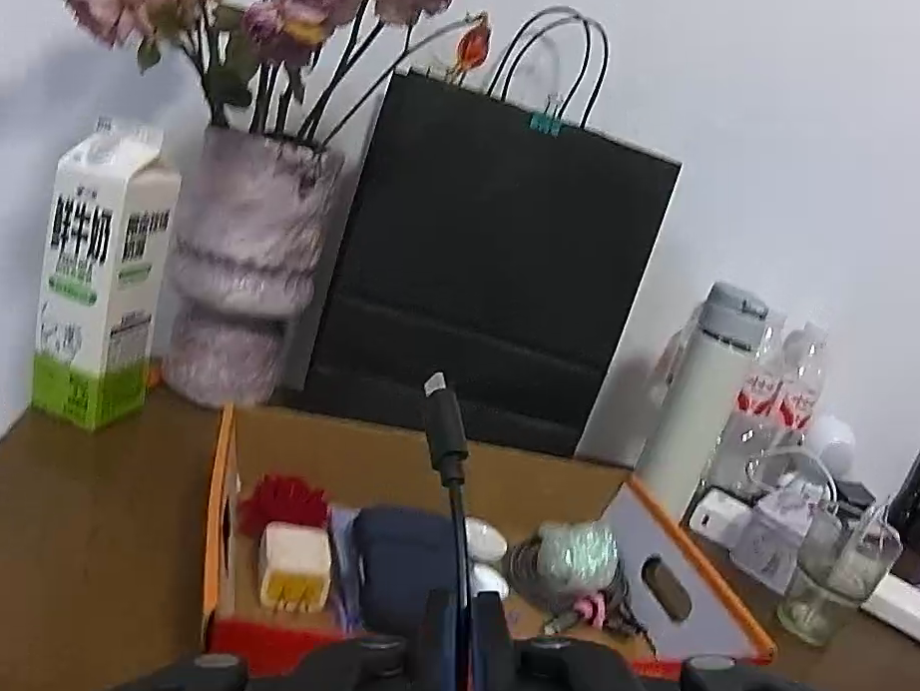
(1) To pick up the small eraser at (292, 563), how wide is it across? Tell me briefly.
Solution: Somewhere near 4.2 centimetres.
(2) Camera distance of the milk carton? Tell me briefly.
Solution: 45.8 centimetres.
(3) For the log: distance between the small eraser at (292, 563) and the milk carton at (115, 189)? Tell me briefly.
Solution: roughly 28.5 centimetres
